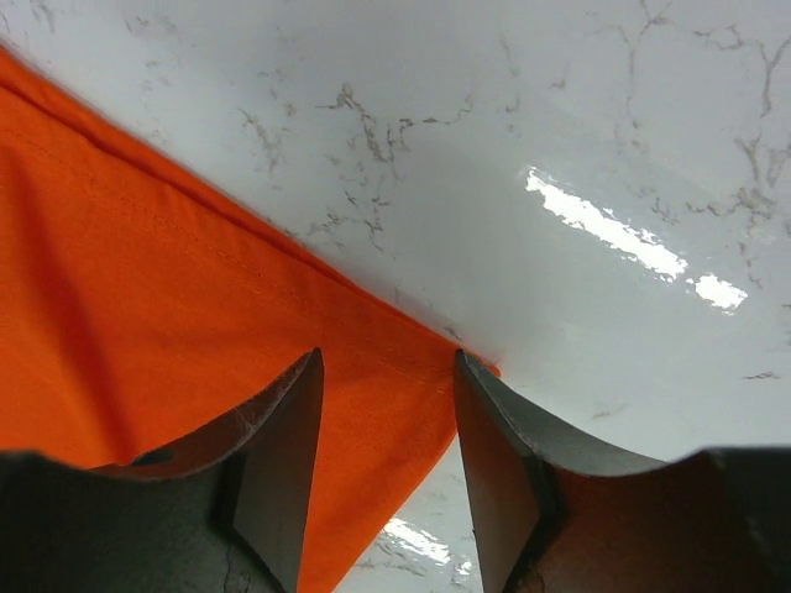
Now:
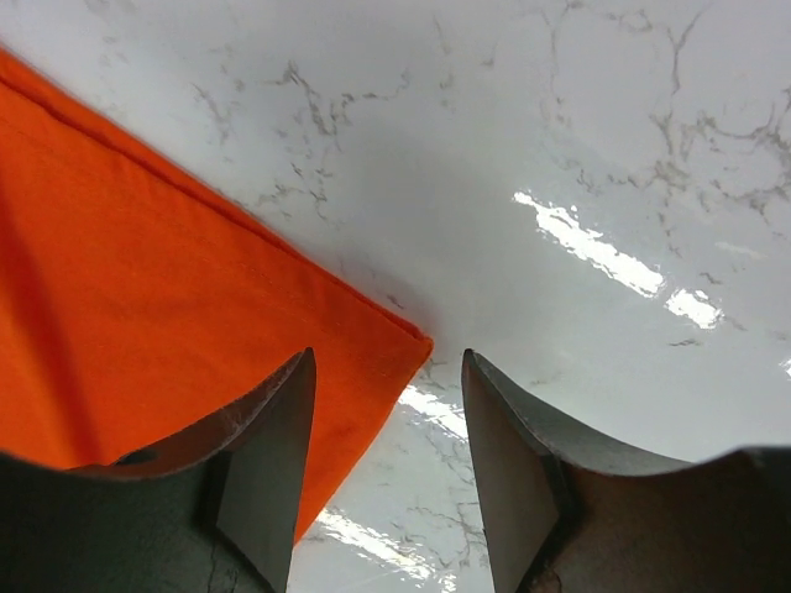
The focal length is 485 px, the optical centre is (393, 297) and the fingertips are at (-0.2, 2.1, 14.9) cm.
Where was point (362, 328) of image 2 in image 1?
[421, 358]
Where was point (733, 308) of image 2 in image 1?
out of view
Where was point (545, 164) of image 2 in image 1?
[618, 192]
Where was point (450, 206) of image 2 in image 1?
[514, 236]
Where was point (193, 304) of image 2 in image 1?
[243, 336]
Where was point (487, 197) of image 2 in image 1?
[553, 226]
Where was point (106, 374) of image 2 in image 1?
[153, 405]
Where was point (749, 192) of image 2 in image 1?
out of view
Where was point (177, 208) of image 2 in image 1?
[225, 238]
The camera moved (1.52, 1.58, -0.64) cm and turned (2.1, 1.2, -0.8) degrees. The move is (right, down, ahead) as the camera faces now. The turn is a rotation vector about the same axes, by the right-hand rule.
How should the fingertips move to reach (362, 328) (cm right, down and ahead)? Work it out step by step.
Same point in image 1: (421, 358)
Lens distortion: small
Without the rotation = (421, 358) rotated by (-2.1, -1.2, 0.8) degrees = (410, 376)
Parallax in x = 410 − 362 = 48 px
Pixels from centre = 410 − 393 = 17 px
Depth = (focal length × move right − pixels from centre × move ahead) ÷ parallax = (485 × 1.52 − 17 × (-0.64)) ÷ 48 = (737.2 − (-10.88)) ÷ 48 = 748.08 ÷ 48 = 15.6 cm
Right of the camera = (x − centre x) × depth ÷ focal length = (362 − 393) × 15.6 ÷ 485 = -1.0 cm
Down from the camera = (y − centre y) × depth ÷ focal length = (328 − 297) × 15.6 ÷ 485 = 1.0 cm
Offset = (right, down, depth) − fingertips = (-1.0, 1.0, 15.6) − (-0.2, 2.1, 14.9) = (-0.8, -1.1, 0.7) cm
Between the fingers? maybe
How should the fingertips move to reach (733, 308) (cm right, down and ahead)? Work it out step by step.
Same point in image 1: out of view, so can't triangulate
Estimated depth ≈ 14.6 cm
Right of the camera ≈ 10.4 cm
Down from the camera ≈ 0.3 cm
Offset = (right, down, depth) − fingertips = (10.4, 0.3, 14.6) − (-0.2, 2.1, 14.9) = (10.6, -1.8, -0.3) cm
Between the fingers? no
